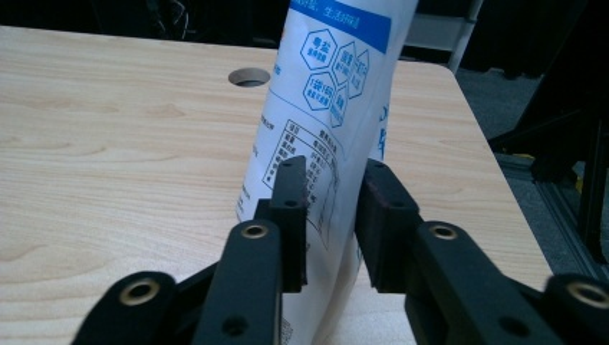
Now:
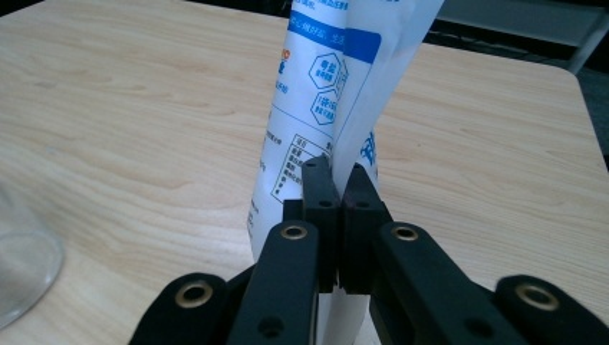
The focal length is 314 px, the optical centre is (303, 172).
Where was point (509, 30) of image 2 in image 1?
hidden
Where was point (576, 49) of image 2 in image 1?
[451, 53]
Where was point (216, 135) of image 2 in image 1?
[79, 180]
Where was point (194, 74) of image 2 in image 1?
[52, 110]
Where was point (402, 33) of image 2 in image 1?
moved
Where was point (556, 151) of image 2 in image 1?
[447, 140]
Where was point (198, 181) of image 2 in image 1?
[52, 243]
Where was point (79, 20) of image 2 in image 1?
out of view
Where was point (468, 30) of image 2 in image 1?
hidden
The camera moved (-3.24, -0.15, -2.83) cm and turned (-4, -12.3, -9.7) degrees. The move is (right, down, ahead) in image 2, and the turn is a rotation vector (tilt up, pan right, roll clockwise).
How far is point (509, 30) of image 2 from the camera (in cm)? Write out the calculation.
In image 1: hidden, so can't triangulate
Depth ≈ 130.8 cm
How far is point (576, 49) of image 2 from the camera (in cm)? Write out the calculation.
In image 1: (451, 53)
Lens distortion: small
Corrected for the turn = (451, 53) rotated by (4, 12.3, 9.7) degrees = (575, 45)
Parallax in y = 45 − 49 = -4 px, too small to triangulate
Depth ≈ 124.5 cm
